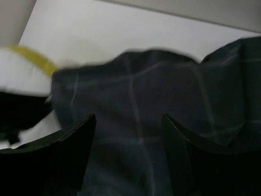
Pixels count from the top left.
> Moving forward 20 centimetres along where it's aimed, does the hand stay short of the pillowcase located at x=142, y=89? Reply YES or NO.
NO
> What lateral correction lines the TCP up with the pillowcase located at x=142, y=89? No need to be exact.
Roughly 0.02 metres right for the pillowcase located at x=142, y=89.
